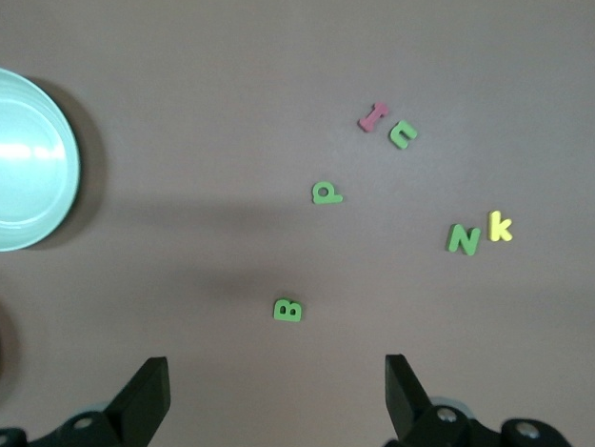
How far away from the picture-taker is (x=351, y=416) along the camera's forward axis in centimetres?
44.1

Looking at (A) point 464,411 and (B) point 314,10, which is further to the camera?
(A) point 464,411

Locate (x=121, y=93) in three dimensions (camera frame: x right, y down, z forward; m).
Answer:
(-0.197, -0.145, 0.413)

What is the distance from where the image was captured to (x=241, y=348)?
43.8cm

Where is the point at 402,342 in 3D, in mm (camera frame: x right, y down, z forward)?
(123, 140, 428)

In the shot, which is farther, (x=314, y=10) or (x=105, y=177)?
(x=105, y=177)

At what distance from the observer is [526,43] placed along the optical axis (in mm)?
387

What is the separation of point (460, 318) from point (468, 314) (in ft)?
0.035

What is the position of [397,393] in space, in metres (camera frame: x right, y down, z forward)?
(0.035, 0.060, 0.128)

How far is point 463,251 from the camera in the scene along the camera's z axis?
1.352ft

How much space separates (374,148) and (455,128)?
91 millimetres

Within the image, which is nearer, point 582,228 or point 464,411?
point 582,228

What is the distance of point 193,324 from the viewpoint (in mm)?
438

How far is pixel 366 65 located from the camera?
15.66 inches

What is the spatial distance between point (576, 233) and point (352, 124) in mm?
279

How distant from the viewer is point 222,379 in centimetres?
44.4

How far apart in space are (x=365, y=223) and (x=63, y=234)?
13.90 inches

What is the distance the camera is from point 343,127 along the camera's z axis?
15.99 inches

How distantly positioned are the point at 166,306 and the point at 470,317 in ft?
1.172

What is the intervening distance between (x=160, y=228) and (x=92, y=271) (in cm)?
9.9

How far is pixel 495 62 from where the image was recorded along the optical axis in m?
0.391
